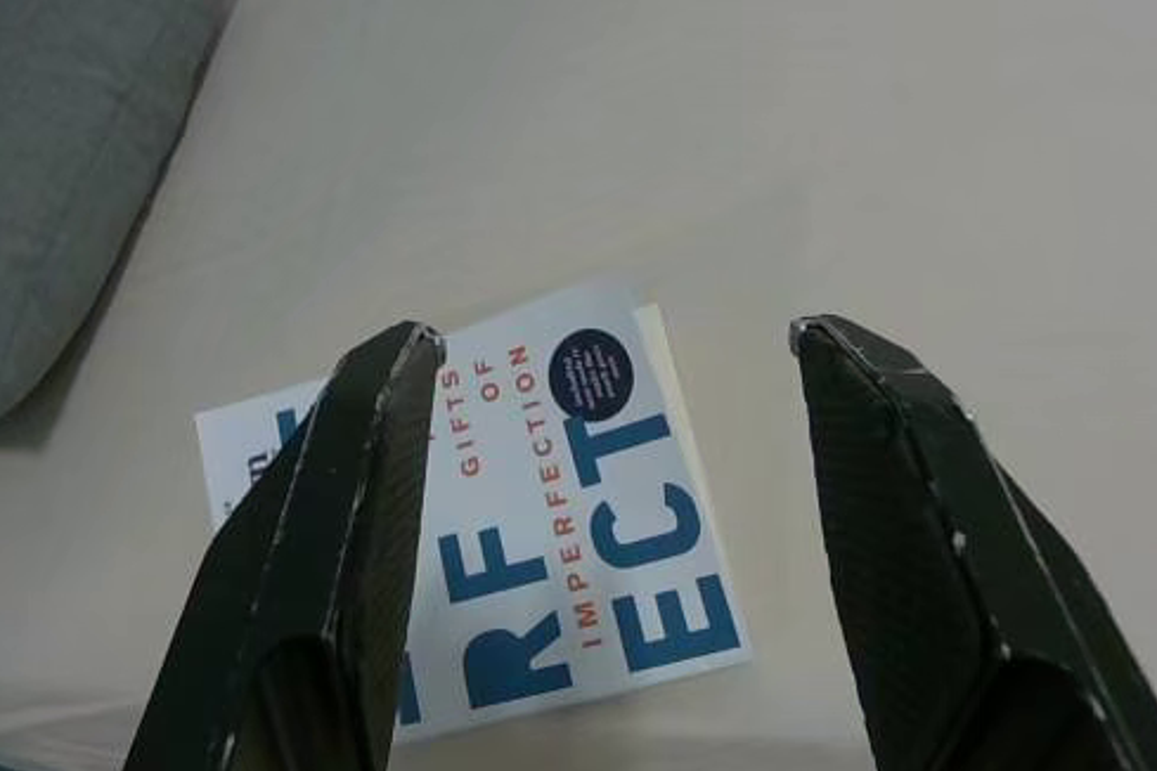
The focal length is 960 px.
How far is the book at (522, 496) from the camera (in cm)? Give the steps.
Actual size ≈ 14.4 cm
Endpoints: (477, 325), (576, 700)
Apparent size = √((576 − 477)² + (700 − 325)²) = 388 px
Distance from the camera = focal length × actual size ÷ apparent size = 960 × 14.4 ÷ 388 = 35.6 cm
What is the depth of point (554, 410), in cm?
36.7
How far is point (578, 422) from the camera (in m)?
0.363
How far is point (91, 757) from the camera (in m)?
0.471
